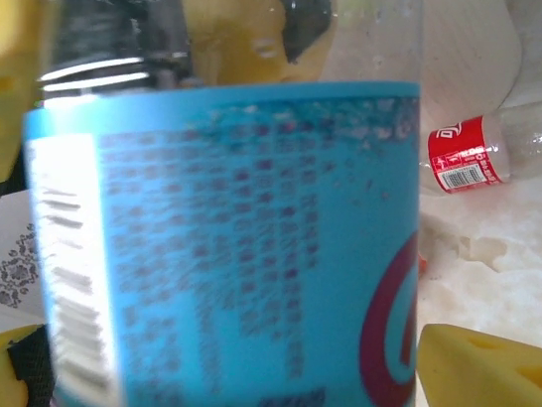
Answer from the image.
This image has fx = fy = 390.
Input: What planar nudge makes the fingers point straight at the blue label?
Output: 1 millimetre to the right / 39 millimetres up
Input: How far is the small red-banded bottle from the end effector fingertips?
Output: 309 millimetres
